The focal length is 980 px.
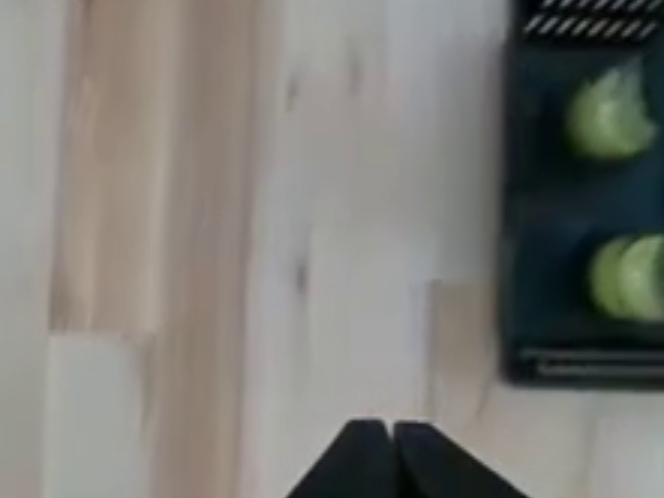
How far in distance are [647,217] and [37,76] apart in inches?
10.28

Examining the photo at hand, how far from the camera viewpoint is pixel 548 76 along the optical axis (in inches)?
16.16

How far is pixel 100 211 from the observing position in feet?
1.297

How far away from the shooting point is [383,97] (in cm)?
41.2

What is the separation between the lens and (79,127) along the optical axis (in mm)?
396

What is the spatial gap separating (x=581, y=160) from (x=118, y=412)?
22.0 cm

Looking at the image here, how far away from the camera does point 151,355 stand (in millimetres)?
396

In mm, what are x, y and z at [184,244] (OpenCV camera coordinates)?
(-61, -1, 399)

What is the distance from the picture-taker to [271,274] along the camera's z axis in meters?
0.403

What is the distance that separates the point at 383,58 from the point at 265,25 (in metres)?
0.050

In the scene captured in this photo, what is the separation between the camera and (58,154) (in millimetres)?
394

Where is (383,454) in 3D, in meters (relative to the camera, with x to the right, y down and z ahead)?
(0.005, 0.020, 0.095)

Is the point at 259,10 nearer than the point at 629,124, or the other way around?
the point at 629,124

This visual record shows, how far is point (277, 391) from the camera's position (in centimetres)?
40.2

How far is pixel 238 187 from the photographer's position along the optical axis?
0.403 metres

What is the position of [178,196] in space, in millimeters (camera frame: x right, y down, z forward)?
(-63, -21, 400)

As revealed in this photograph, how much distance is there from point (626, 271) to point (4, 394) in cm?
25.3

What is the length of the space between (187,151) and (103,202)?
4.0 cm

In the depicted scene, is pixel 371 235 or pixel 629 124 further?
pixel 371 235

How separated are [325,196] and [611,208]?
0.122 metres
